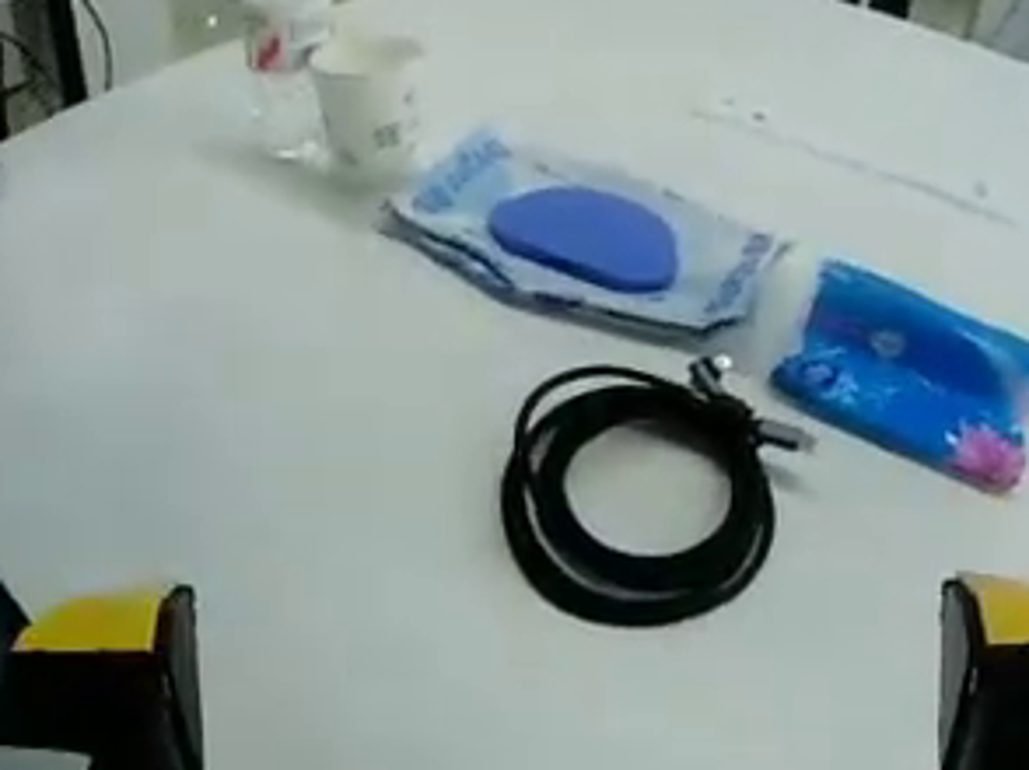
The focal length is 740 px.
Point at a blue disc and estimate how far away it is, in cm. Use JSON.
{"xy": [582, 236], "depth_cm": 41.2}
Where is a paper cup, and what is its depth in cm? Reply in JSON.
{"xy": [369, 103], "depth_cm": 42.1}
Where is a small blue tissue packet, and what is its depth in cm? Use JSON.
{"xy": [925, 365], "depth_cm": 32.8}
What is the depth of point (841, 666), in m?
0.22
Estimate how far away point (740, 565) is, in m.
0.25
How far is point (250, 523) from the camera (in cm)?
25.4
